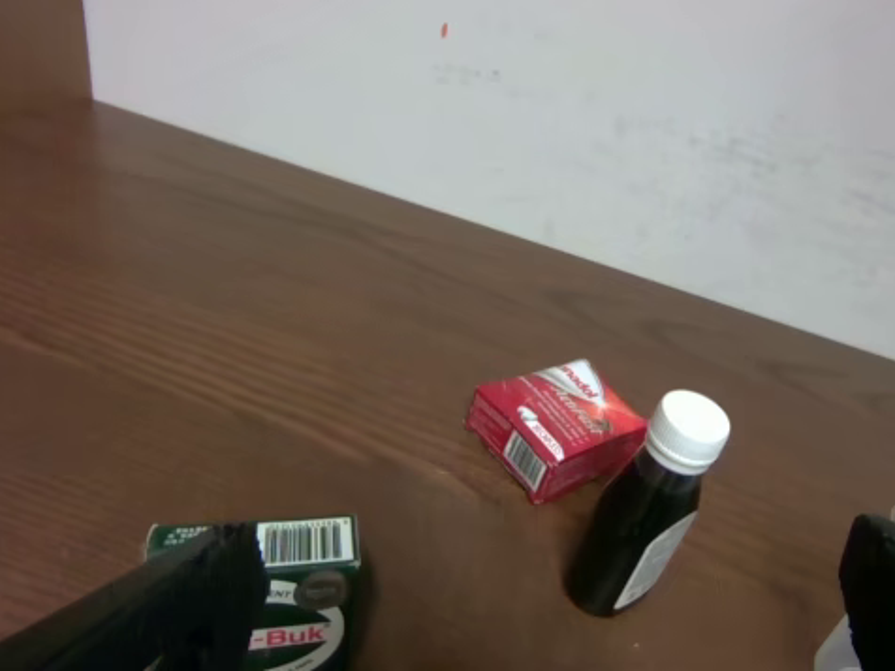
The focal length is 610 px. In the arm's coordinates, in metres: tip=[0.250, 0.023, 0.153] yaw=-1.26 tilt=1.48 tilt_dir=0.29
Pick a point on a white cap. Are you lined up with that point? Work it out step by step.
White cap: at (690, 431)
Spot straight below the gripper: below the picture
Offset right in the picture ≈ 0.082 m
Offset up in the picture ≈ 0.123 m
Picture right, in the arm's axes = (cos(yaw), sin(yaw)) = (cos(-1.26), sin(-1.26)) = (0.306, -0.952)
Picture up, in the arm's axes = (-sin(yaw), cos(yaw)) = (0.952, 0.306)
Move = offset right × picture right + offset up × picture up = 0.082 × (0.306, -0.952) + 0.123 × (0.952, 0.306) = (0.142, -0.040) m
Target = tip + move = (0.250, 0.023) + (0.142, -0.040) = (0.392, -0.017) m
Distance to move = √(0.142² + (-0.040)²) = 0.148 m
Lined up (within 0.02 m)? 0.148 ≥ 0.02, so no
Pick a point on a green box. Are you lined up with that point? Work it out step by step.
Green box: at (299, 577)
Spot straight below the gripper: below the picture
Offset right in the picture ≈ -0.048 m
Offset up in the picture ≈ 0.067 m
Picture right, in the arm's axes = (cos(yaw), sin(yaw)) = (cos(-1.26), sin(-1.26)) = (0.306, -0.952)
Picture up, in the arm's axes = (-sin(yaw), cos(yaw)) = (0.952, 0.306)
Move = offset right × picture right + offset up × picture up = -0.048 × (0.306, -0.952) + 0.067 × (0.952, 0.306) = (0.049, 0.066) m
Target = tip + move = (0.250, 0.023) + (0.049, 0.066) = (0.299, 0.089) m
Distance to move = √(0.049² + 0.066²) = 0.082 m
Lined up (within 0.02 m)? 0.082 ≥ 0.02, so no
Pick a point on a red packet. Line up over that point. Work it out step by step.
Red packet: at (553, 431)
Spot straight below the gripper: below the picture
Offset right in the picture ≈ 0.048 m
Offset up in the picture ≈ 0.191 m
Picture right, in the arm's axes = (cos(yaw), sin(yaw)) = (cos(-1.26), sin(-1.26)) = (0.306, -0.952)
Picture up, in the arm's axes = (-sin(yaw), cos(yaw)) = (0.952, 0.306)
Move = offset right × picture right + offset up × picture up = 0.048 × (0.306, -0.952) + 0.191 × (0.952, 0.306) = (0.197, 0.013) m
Target = tip + move = (0.250, 0.023) + (0.197, 0.013) = (0.447, 0.036) m
Distance to move = √(0.197² + 0.013²) = 0.197 m
Lined up already (within 0.02 m)? 0.197 ≥ 0.02, so no
